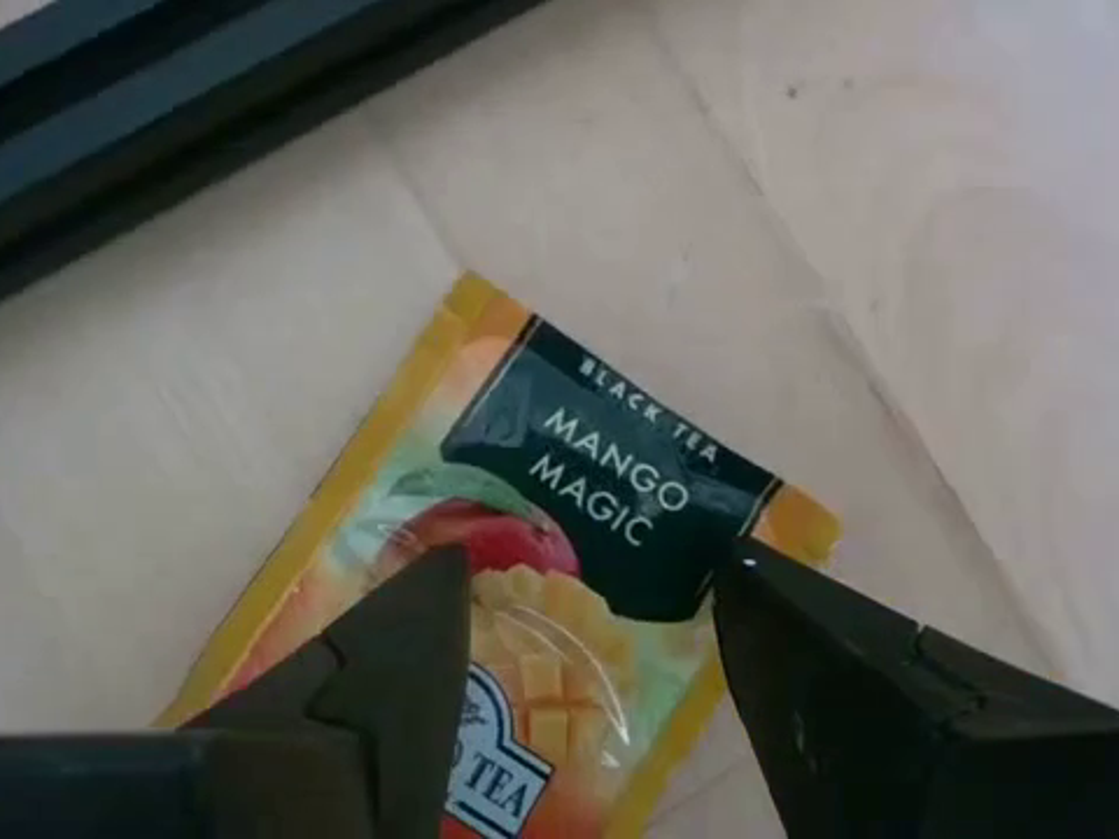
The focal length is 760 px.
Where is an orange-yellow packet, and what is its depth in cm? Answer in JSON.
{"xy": [516, 457], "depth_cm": 10.6}
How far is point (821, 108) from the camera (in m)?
0.123
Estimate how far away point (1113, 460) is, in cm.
12.3
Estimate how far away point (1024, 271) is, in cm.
12.4
